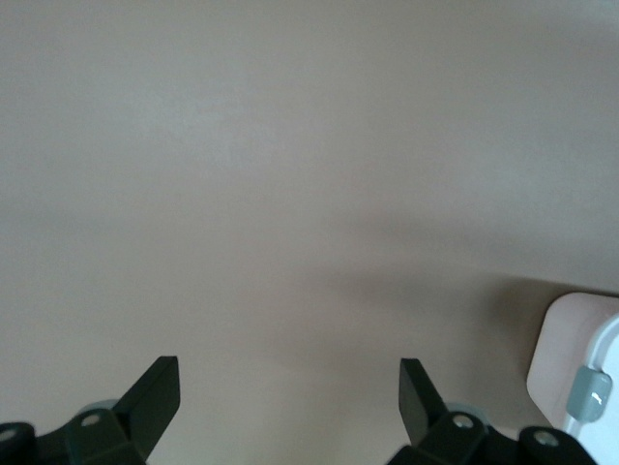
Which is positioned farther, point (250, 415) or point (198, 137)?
point (250, 415)

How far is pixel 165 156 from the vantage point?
1.823 feet

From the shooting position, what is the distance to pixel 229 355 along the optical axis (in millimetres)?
609

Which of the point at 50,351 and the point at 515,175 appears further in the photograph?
the point at 50,351

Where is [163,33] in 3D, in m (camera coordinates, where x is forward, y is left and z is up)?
(0.526, 0.210, 0.287)

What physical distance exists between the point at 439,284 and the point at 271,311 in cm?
26.7

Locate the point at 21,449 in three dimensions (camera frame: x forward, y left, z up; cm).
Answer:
(9.5, 7.4, -5.4)

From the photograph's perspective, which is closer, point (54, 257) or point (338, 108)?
point (338, 108)

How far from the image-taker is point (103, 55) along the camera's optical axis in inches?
20.97

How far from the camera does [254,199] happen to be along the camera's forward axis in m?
0.56

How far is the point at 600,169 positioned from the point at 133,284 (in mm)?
729

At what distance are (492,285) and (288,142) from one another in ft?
1.25

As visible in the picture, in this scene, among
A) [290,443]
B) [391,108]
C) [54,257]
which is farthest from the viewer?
[290,443]

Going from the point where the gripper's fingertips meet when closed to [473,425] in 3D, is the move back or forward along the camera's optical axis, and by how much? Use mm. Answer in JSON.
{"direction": "back", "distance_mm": 63}

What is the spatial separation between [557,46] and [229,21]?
460 millimetres

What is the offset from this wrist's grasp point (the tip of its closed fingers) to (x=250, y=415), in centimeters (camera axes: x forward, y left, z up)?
(46.2, 9.3, -23.7)

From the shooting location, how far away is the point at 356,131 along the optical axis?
1.787 ft

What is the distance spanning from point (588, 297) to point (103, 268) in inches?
28.71

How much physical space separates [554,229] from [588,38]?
268 mm

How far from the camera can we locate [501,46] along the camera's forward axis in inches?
20.51

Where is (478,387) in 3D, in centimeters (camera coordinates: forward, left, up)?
(61.1, -27.2, -24.8)

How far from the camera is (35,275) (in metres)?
0.59

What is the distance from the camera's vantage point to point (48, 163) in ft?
1.84

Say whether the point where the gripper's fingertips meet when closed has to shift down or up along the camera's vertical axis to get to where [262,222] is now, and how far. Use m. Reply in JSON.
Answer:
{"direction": "up", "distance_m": 0.084}

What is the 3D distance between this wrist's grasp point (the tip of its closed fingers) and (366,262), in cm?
42.4

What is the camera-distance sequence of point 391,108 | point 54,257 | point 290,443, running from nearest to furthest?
point 391,108, point 54,257, point 290,443

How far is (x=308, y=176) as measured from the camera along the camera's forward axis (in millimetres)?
557
